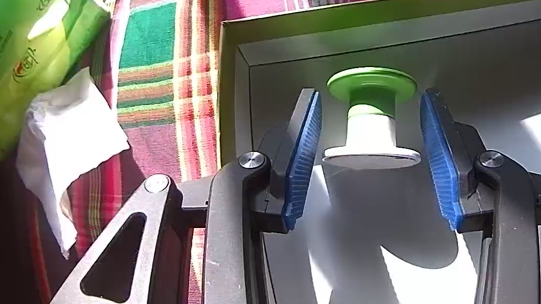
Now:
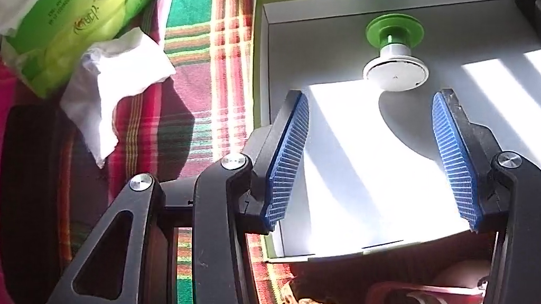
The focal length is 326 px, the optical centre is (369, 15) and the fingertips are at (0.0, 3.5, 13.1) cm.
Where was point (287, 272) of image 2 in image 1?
out of view
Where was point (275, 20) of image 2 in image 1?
[256, 61]
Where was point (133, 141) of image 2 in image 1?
[96, 225]
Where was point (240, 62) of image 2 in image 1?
[213, 123]
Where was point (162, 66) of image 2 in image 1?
[115, 136]
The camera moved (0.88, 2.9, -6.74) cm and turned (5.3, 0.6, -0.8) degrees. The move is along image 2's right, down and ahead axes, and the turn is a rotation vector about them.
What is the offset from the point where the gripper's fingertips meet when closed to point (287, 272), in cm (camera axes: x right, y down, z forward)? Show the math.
Match in image 1: out of view, so can't triangulate
Estimated depth ≈ 11.3 cm
Right of the camera ≈ -3.8 cm
Down from the camera ≈ 12.0 cm
From the fingertips = (right, down, depth) - fingertips = (-3.8, 12.0, 11.3) - (0.0, 3.5, 13.1) = (-3.8, 8.5, -1.8) cm
Between the fingers? no
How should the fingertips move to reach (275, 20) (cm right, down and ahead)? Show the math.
Match in image 1: (256, 61)
Lens distortion: small
Corrected for the turn = (256, 61) rotated by (-5.3, -0.6, 0.8) degrees = (249, 91)
Disparity in y = 91 - 20 = 71 px
Pixels from centre = 91 - 15 = 76 px
Depth = (focal length · move down - pixels from centre · move ahead) / disparity = (326 · 2.9 - 76 · (-6.74)) / 71 = (945.4 - (-512.24)) / 71 = 1457.64 / 71 = 20.5 cm
Right of the camera ≈ -6.1 cm
Down from the camera ≈ 0.3 cm
From the fingertips = (right, down, depth) - fingertips = (-6.1, 0.3, 20.5) - (0.0, 3.5, 13.1) = (-6.1, -3.2, 7.4) cm
Between the fingers? no
